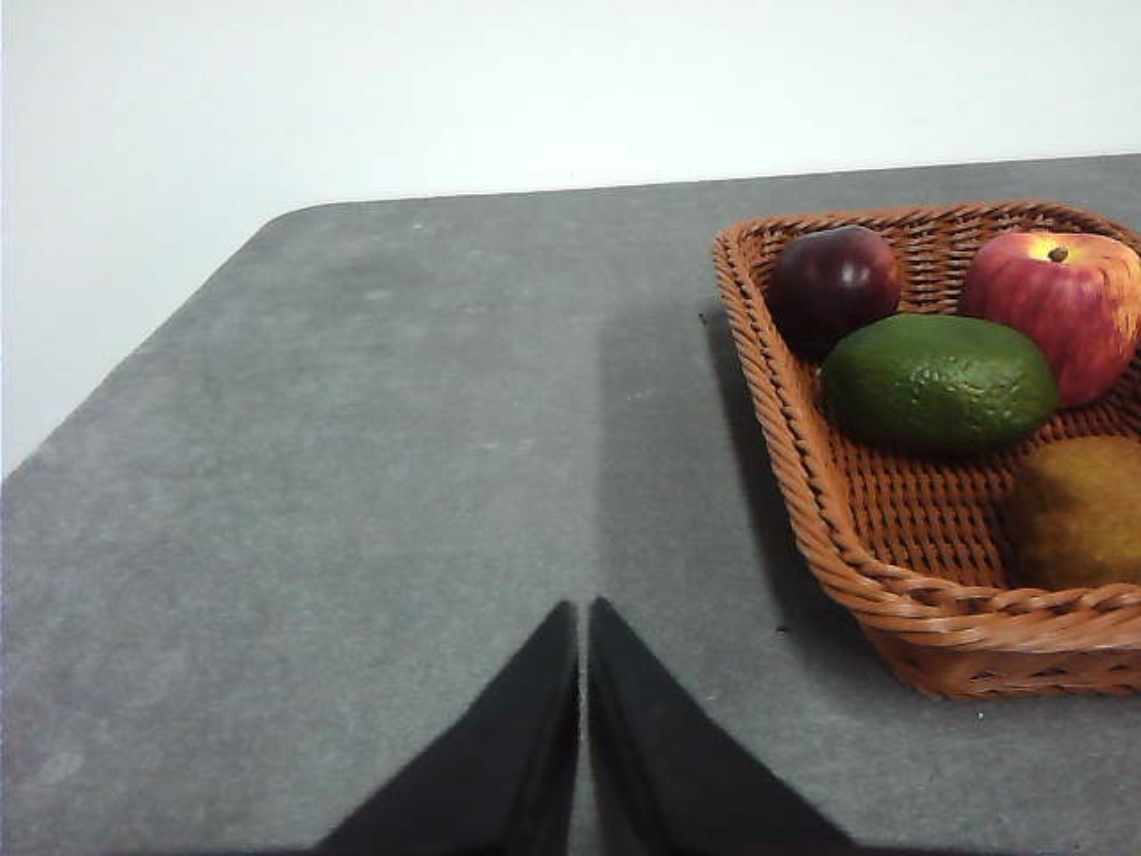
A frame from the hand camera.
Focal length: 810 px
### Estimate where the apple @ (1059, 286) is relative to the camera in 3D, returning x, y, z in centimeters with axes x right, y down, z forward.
(18.7, -5.6, 31.9)

